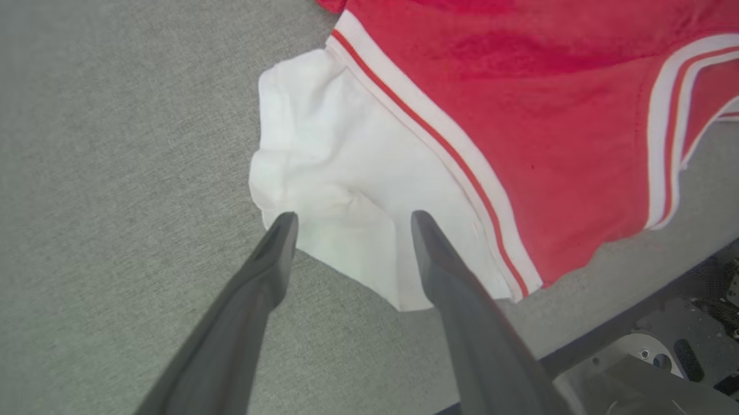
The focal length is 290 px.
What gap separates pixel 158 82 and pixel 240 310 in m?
0.156

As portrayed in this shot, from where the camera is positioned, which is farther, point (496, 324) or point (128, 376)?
point (128, 376)

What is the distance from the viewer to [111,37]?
0.158 metres

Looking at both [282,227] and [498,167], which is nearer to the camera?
[282,227]

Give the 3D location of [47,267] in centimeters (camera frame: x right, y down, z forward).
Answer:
(-18.3, 3.5, 15.0)

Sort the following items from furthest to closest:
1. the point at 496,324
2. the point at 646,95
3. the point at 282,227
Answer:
the point at 646,95
the point at 282,227
the point at 496,324

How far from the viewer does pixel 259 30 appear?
15.3 cm

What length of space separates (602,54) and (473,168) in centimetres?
9.0

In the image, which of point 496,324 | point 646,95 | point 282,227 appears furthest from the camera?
point 646,95

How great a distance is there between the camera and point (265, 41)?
0.152m

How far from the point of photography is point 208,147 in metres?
0.149

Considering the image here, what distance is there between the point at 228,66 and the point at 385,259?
135mm

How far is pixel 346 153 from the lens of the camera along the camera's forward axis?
14.6cm

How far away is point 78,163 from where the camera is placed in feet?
0.500

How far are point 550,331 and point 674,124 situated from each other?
123mm

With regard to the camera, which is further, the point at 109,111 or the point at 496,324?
the point at 109,111

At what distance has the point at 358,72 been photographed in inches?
5.72

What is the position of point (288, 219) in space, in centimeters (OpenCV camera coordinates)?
(-2.8, 0.4, 9.7)

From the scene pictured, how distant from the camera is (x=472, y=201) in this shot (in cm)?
14.4

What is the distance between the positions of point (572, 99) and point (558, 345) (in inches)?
5.22

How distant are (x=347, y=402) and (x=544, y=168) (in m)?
0.159

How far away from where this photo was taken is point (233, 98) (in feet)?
0.494

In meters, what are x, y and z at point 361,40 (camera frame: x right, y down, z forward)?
(-0.004, -0.085, 0.141)
